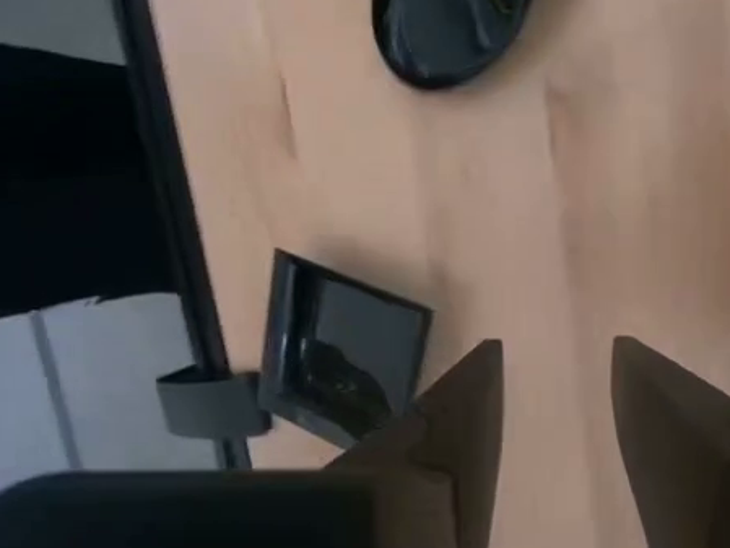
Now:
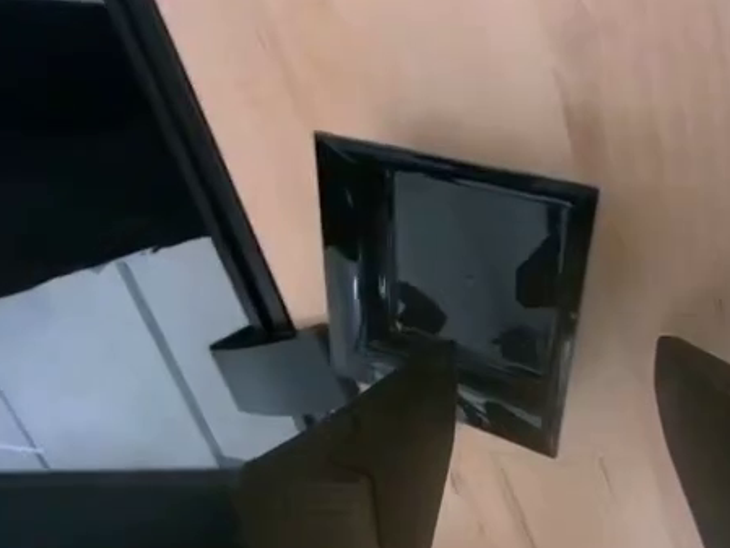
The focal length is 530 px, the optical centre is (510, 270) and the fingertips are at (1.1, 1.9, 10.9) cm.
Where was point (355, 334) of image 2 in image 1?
[278, 380]
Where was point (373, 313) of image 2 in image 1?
[293, 366]
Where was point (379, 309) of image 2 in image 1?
[298, 364]
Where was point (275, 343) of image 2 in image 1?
[215, 382]
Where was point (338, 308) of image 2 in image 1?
[270, 360]
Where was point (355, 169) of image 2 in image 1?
[296, 272]
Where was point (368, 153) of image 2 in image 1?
[307, 266]
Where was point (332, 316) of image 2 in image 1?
[264, 366]
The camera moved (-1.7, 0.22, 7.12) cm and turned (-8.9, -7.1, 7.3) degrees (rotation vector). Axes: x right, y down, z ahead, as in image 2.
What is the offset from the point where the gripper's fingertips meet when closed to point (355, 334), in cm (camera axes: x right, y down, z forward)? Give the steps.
Match in image 1: (278, 380)
Lens distortion: small, but the parallax is too slight for a reliable depth
Estimated depth ~ 12.2 cm
Right of the camera = (x - centre x) * depth / focal length = (355 - 510) * 12.2 / 530 = -3.6 cm
Down from the camera = (y - centre y) * depth / focal length = (334 - 270) * 12.2 / 530 = 1.5 cm
Offset = (right, down, depth) - fingertips = (-3.6, 1.5, 12.2) - (1.1, 1.9, 10.9) = (-4.7, -0.4, 1.3) cm
Between the fingers? maybe
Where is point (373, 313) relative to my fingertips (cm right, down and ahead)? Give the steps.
Match in image 1: (293, 366)
Lens distortion: small, but the parallax is too slight for a reliable depth
Estimated depth ~ 11.7 cm
Right of the camera = (x - centre x) * depth / focal length = (373 - 510) * 11.7 / 530 = -3.0 cm
Down from the camera = (y - centre y) * depth / focal length = (313 - 270) * 11.7 / 530 = 0.9 cm
Offset = (right, down, depth) - fingertips = (-3.0, 0.9, 11.7) - (1.1, 1.9, 10.9) = (-4.1, -1.0, 0.8) cm
Between the fingers? maybe
